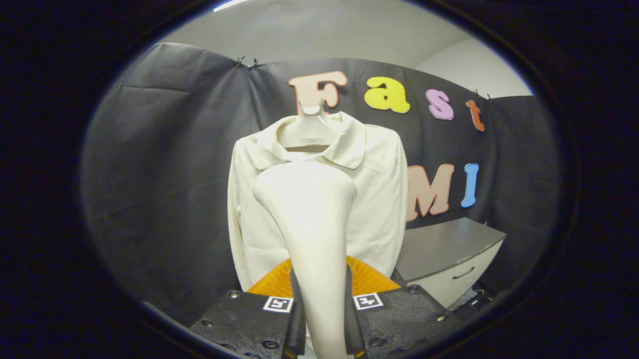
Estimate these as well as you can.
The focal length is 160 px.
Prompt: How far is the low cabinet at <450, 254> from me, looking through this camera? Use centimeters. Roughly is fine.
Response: The range from the camera to the low cabinet at <450, 254> is 34 centimeters.

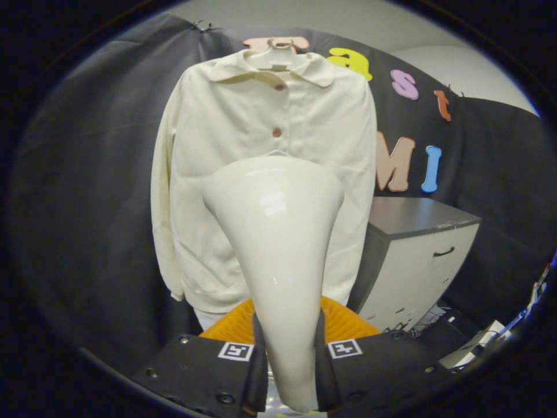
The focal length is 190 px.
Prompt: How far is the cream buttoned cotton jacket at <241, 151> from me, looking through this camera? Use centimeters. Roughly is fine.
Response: The range from the camera to the cream buttoned cotton jacket at <241, 151> is 29 centimeters.

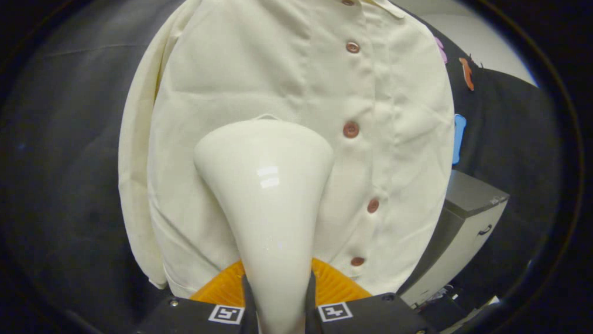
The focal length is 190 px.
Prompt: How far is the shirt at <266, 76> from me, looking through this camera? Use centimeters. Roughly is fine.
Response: The range from the camera to the shirt at <266, 76> is 14 centimeters.

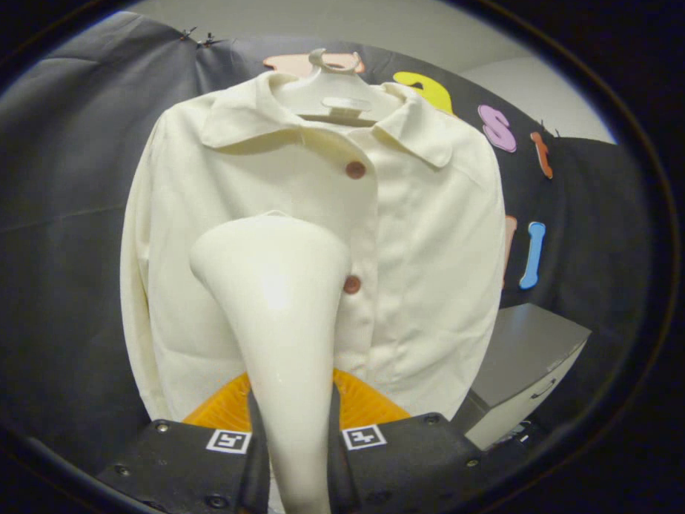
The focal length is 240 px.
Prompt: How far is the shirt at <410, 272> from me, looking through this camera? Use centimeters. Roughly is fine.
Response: The range from the camera to the shirt at <410, 272> is 20 centimeters.

